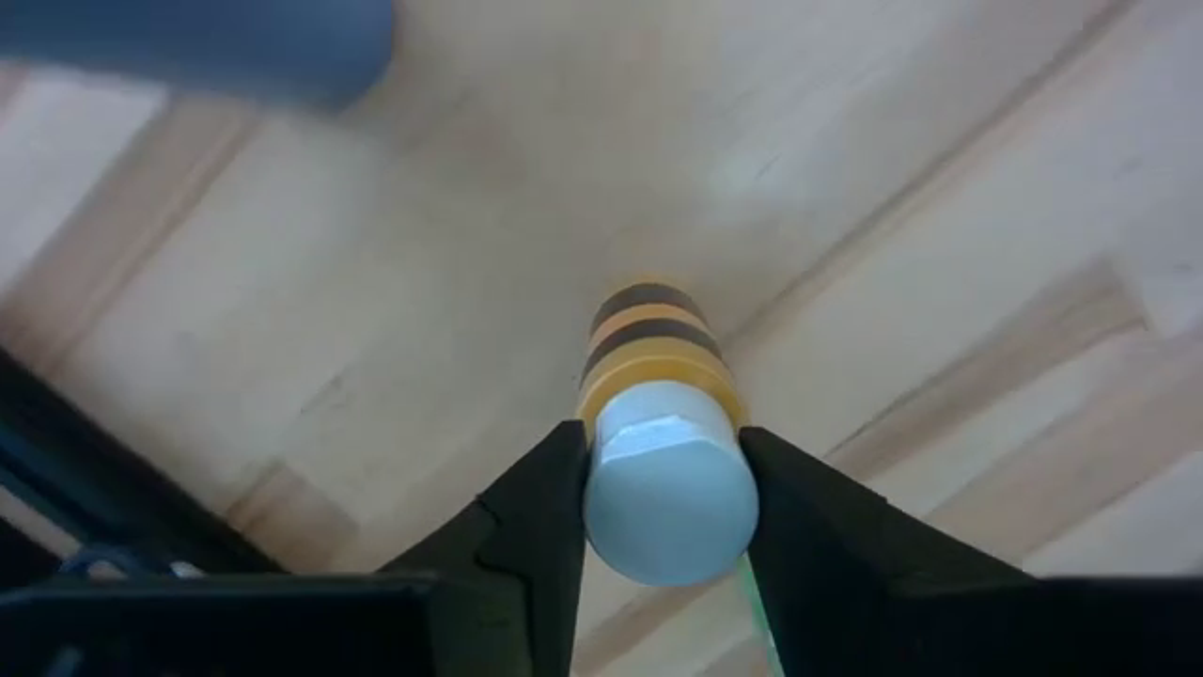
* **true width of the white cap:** 24 mm
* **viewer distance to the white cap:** 89 mm
